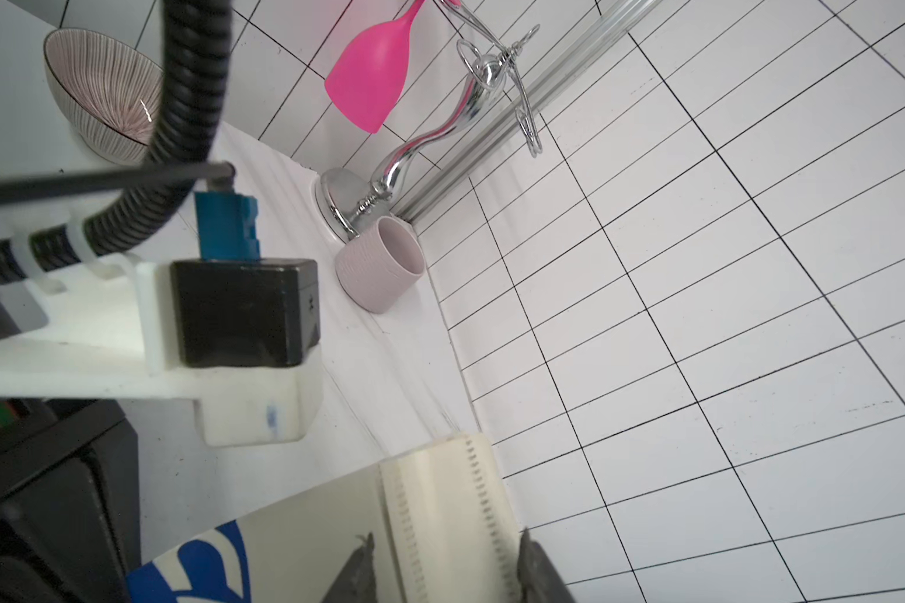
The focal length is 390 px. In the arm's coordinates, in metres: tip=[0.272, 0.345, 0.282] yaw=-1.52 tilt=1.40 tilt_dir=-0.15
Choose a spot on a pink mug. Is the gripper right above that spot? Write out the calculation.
Pink mug: pixel (381, 263)
Spot straight below the gripper: (448, 566)
Offset right in the image ~ 0.062 m (measured parallel to the ground, though from here the point appears left of the landing spot)
Offset up in the image ~ 0.399 m
Image right, in the arm's axes = (cos(yaw), sin(yaw)) = (cos(-1.52), sin(-1.52)) = (0.051, -0.999)
Image up, in the arm's axes = (-sin(yaw), cos(yaw)) = (0.999, 0.051)
Move = offset right * image right + offset up * image up = 0.062 * (0.051, -0.999) + 0.399 * (0.999, 0.051) = (0.402, -0.042) m
Goal = tip + move = (0.272, 0.345) + (0.402, -0.042) = (0.674, 0.303) m
Distance to move = sqrt(0.402**2 + (-0.042)**2) = 0.404 m
Lined up (within 0.02 m)? 0.404 >= 0.02, so no
